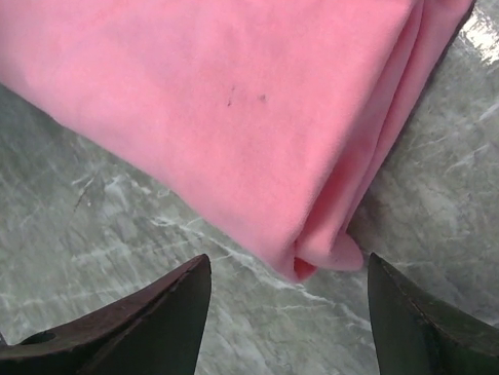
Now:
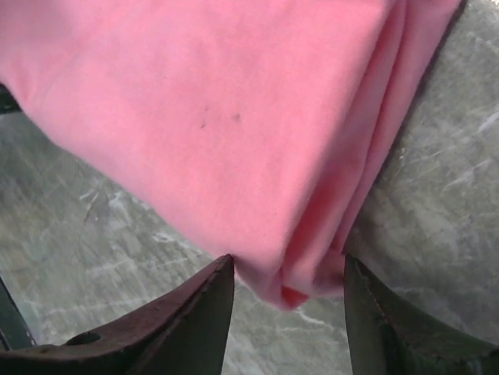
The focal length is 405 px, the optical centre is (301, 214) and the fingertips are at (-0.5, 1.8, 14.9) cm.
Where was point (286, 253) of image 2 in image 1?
[306, 221]
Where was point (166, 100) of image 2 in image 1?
[194, 79]
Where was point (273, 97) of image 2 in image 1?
[300, 80]
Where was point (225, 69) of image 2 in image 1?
[253, 53]
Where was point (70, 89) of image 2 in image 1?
[84, 67]
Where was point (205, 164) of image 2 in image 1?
[230, 139]
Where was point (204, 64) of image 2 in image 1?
[233, 47]
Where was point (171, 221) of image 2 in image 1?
[188, 195]
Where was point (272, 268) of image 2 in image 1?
[292, 236]
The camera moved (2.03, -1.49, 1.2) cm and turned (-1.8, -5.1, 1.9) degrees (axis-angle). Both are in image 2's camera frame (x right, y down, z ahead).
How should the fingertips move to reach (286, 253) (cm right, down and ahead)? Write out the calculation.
In image 1: (306, 221)
Lens distortion: small
Corrected for the turn = (306, 221) rotated by (1.8, 5.1, -1.9) degrees = (342, 208)
Parallax in x = 342 − 286 = 56 px
Pixels from centre = 342 − 301 = 41 px
Depth = (focal length × move right − pixels from centre × move ahead) ÷ parallax = (405 × 2.03 − 41 × 1.2) ÷ 56 = (822.15 − 49.2) ÷ 56 = 772.95 ÷ 56 = 13.8 cm
Right of the camera = (x − centre x) × depth ÷ focal length = (286 − 301) × 13.8 ÷ 405 = -0.5 cm
Down from the camera = (y − centre y) × depth ÷ focal length = (253 − 214) × 13.8 ÷ 405 = 1.3 cm
Offset = (right, down, depth) − fingertips = (-0.5, 1.3, 13.8) − (-0.5, 1.8, 14.9) = (0.0, -0.5, -1.1) cm
Between the fingers? maybe
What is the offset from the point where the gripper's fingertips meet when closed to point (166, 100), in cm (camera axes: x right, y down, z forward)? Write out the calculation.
In image 1: (194, 79)
Lens distortion: small
Corrected for the turn = (194, 79) rotated by (1.8, 5.1, -1.9) degrees = (226, 71)
Parallax in x = 226 − 166 = 60 px
Pixels from centre = 226 − 301 = -75 px
Depth = (focal length × move right − pixels from centre × move ahead) ÷ parallax = (405 × 2.03 − (-75) × 1.2) ÷ 60 = (822.15 − (-90)) ÷ 60 = 912.15 ÷ 60 = 15.2 cm
Right of the camera = (x − centre x) × depth ÷ focal length = (166 − 301) × 15.2 ÷ 405 = -5.1 cm
Down from the camera = (y − centre y) × depth ÷ focal length = (100 − 214) × 15.2 ÷ 405 = -4.3 cm
Offset = (right, down, depth) − fingertips = (-5.1, -4.3, 15.2) − (-0.5, 1.8, 14.9) = (-4.6, -6.1, 0.3) cm
Between the fingers? no
